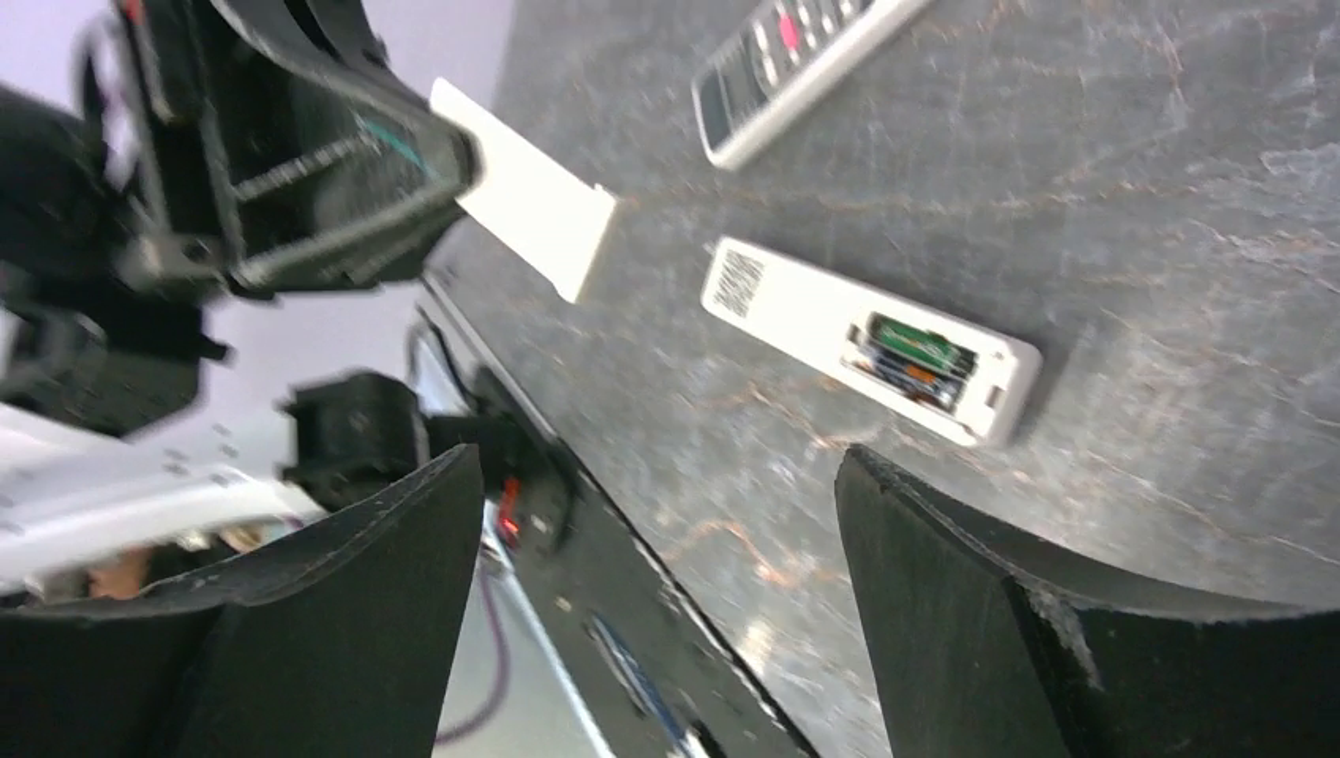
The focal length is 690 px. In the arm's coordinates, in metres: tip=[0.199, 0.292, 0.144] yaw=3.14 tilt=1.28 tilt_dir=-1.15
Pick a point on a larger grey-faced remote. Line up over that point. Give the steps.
Larger grey-faced remote: at (801, 43)
Going straight down, the gripper lands at: (984, 471)
Error right in the picture ≈ -0.051 m
Error up in the picture ≈ 0.180 m
Picture right, in the arm's axes = (cos(yaw), sin(yaw)) = (cos(3.14), sin(3.14)) = (-1.000, 0.002)
Picture up, in the arm's axes = (-sin(yaw), cos(yaw)) = (-0.002, -1.000)
Move = error right × picture right + error up × picture up = -0.051 × (-1.000, 0.002) + 0.180 × (-0.002, -1.000) = (0.051, -0.180) m
Target = tip + move = (0.199, 0.292) + (0.051, -0.180) = (0.250, 0.112) m
Distance to move = √(0.051² + (-0.180)²) = 0.187 m
Lined up before the move (within 0.02 m)? 0.187 ≥ 0.02, so no
